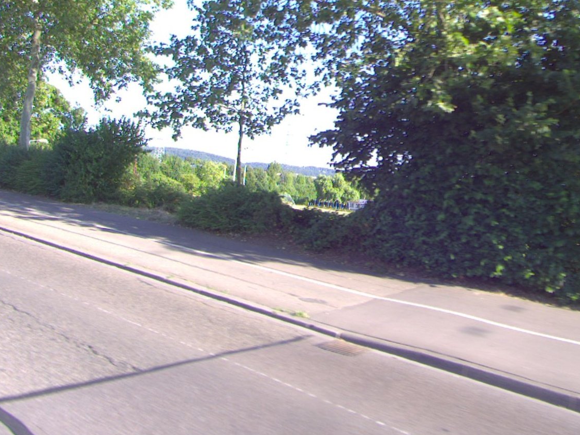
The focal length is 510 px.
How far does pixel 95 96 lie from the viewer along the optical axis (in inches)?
1037

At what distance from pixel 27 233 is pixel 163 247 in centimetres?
276

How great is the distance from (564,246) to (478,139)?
2.44 metres

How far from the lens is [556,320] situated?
7125 millimetres

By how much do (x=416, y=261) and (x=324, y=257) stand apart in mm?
2269

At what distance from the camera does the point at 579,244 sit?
8399 mm

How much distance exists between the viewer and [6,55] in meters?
25.5

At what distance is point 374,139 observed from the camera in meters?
10.5

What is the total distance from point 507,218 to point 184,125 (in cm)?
1004

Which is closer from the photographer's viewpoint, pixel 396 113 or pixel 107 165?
pixel 396 113

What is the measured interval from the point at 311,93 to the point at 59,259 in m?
6.18

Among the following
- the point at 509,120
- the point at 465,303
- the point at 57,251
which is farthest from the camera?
the point at 57,251

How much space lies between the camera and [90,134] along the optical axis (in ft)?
62.7

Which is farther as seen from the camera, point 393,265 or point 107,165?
point 107,165

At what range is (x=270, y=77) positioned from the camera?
48.3ft

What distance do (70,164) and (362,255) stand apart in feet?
39.6

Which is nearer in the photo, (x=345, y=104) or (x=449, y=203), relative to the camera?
(x=449, y=203)

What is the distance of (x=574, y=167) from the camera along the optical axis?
27.2 ft

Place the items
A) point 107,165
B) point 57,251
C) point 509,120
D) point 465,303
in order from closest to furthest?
point 465,303
point 509,120
point 57,251
point 107,165

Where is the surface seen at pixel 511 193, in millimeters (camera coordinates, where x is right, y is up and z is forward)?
(3972, 401, 8722)

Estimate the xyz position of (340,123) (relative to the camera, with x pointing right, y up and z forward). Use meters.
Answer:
(1.14, 2.02, 11.35)

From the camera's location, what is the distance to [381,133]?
1048 centimetres

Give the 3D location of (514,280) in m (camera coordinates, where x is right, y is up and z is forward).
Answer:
(4.11, -1.12, 8.94)
